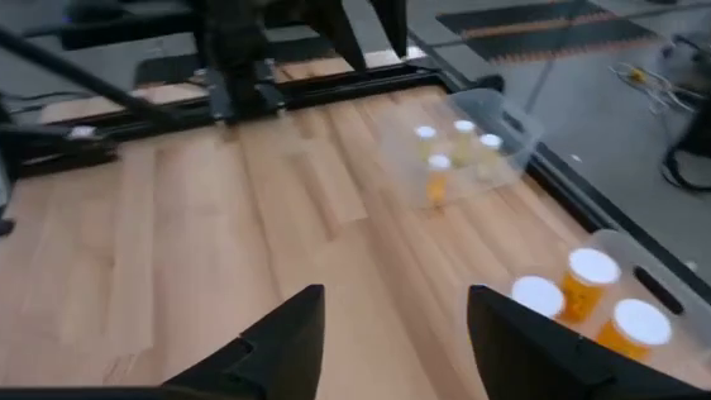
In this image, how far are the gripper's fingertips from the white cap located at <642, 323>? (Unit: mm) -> About 339 millimeters.
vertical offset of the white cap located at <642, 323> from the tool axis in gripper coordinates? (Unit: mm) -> Down by 141 millimeters.
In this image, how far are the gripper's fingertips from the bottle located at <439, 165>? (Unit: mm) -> About 430 millimeters.
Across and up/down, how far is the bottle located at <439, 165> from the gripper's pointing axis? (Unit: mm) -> Right by 84 millimeters and down by 48 millimeters.
